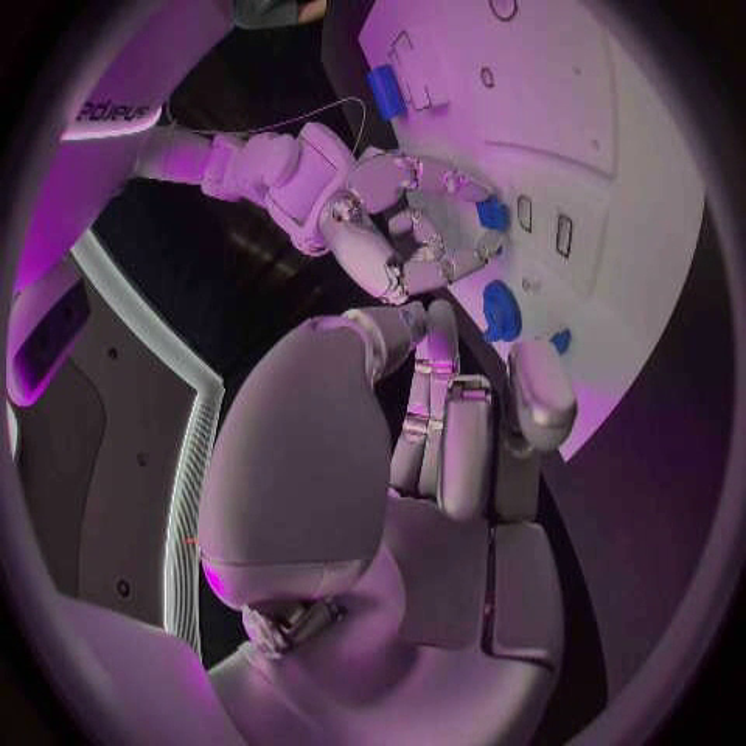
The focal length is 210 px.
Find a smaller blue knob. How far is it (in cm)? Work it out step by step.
Location: (501, 306)
Opposite edges: (502, 282), (502, 339)
Size in pixels = 339 − 282 = 57 px
Actual size ≈ 5.2 cm
Distance from the camera = focal length × actual size ÷ size in pixels = 210 × 5.2 ÷ 57 = 19.2 cm
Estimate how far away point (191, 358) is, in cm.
141.0
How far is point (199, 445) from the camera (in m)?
1.180
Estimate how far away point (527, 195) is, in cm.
10.5
